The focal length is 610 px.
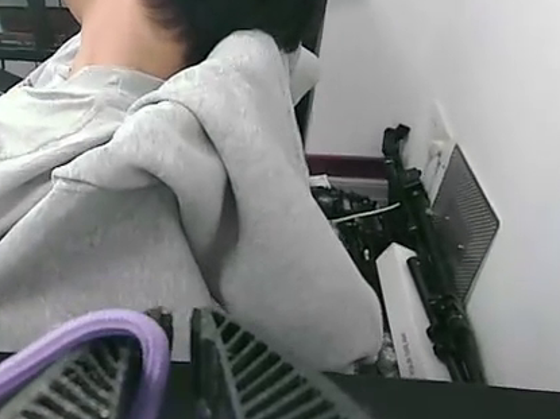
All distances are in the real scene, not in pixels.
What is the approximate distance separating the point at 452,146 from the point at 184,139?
2.657 ft

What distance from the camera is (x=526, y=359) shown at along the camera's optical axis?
2.854 ft

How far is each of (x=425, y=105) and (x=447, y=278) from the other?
1.155ft

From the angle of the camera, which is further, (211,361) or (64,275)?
(64,275)

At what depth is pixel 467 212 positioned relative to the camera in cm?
107.0

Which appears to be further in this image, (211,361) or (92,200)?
(92,200)

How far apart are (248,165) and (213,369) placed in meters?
0.328

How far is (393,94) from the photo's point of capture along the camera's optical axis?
143.8 centimetres

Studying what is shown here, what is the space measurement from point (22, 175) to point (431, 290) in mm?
842

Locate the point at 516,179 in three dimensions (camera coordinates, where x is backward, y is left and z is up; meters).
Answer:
(-0.896, -0.330, 0.042)

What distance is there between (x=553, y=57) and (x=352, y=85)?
900mm

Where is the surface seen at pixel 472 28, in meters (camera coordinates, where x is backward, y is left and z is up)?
(-1.035, -0.312, 0.294)

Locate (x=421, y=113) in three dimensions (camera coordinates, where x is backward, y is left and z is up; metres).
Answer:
(-1.283, -0.287, 0.195)

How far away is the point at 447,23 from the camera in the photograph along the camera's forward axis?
3.744 ft

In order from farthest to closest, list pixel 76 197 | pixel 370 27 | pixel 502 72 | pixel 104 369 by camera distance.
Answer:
1. pixel 370 27
2. pixel 502 72
3. pixel 76 197
4. pixel 104 369

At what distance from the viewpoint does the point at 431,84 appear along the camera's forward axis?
4.013 ft

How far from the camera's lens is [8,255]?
0.414m

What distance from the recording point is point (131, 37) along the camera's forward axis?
1.653 ft

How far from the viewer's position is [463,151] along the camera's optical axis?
1.076 m

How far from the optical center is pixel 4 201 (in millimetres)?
408

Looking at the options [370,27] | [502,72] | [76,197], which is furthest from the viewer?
[370,27]

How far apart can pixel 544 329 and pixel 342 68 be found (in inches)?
42.01

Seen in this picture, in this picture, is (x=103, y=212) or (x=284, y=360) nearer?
(x=284, y=360)
